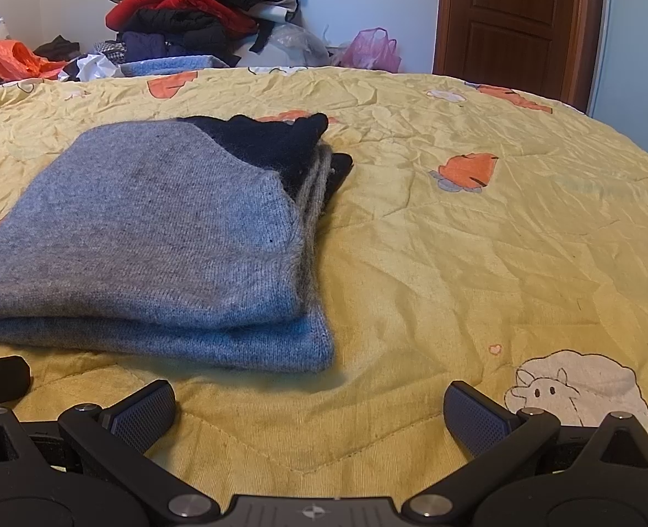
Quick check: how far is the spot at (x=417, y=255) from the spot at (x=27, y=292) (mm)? about 198 millimetres
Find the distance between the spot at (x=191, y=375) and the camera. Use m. about 0.150 metres
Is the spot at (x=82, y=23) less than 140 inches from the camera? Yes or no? yes
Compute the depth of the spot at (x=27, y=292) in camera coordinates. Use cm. about 14.9 centimetres
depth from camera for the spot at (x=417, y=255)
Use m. about 0.220 metres
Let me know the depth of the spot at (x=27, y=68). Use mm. about 784 millimetres
